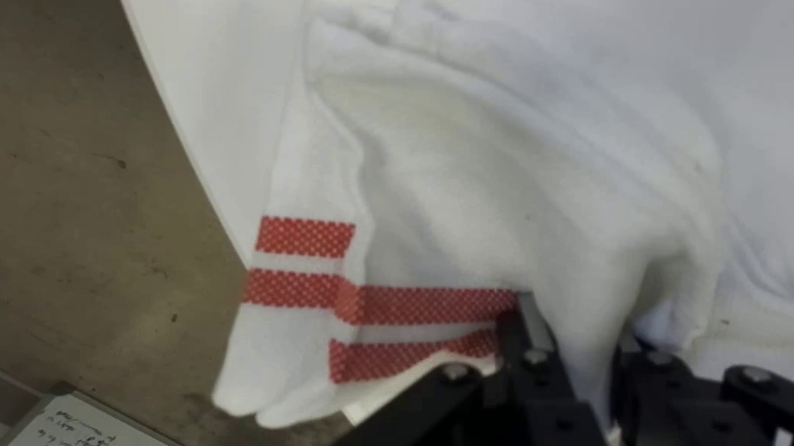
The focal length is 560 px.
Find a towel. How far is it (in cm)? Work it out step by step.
Pixel: (487, 178)
Edge pixels: (270, 194), (712, 304)
Size in pixels = √((712 − 270)² + (304 − 194)²) = 455 px
True size ≈ 12.4 cm
Distance from the camera = focal length × true size ÷ size in pixels = 560 × 12.4 ÷ 455 = 15.3 cm
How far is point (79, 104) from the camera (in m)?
0.994
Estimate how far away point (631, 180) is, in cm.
14.3
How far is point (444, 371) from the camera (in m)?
0.121
